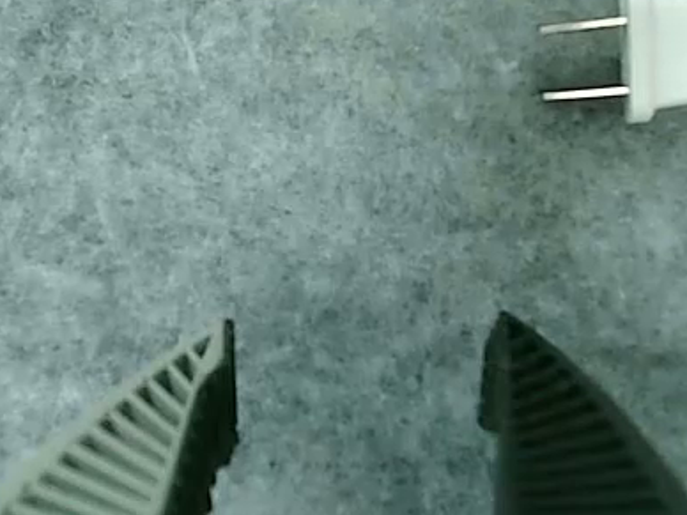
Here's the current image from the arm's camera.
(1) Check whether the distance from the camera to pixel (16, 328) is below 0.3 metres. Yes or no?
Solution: Yes.
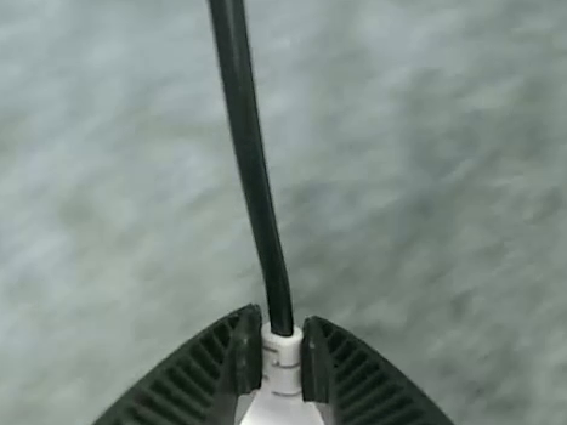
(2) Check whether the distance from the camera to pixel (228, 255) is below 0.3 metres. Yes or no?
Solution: Yes.
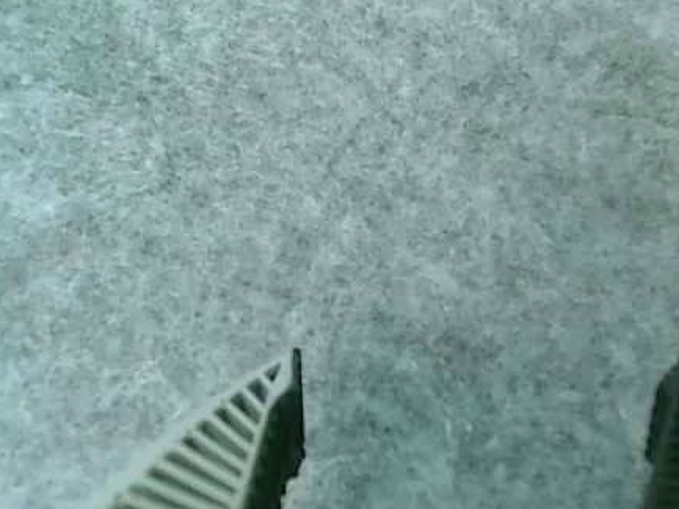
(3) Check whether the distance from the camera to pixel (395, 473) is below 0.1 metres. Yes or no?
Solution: No.
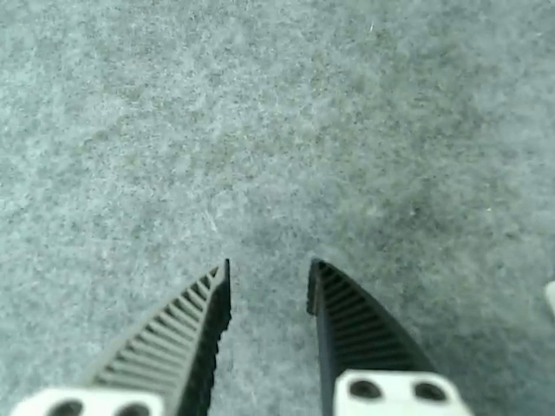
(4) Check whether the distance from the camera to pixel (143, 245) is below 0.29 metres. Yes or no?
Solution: Yes.
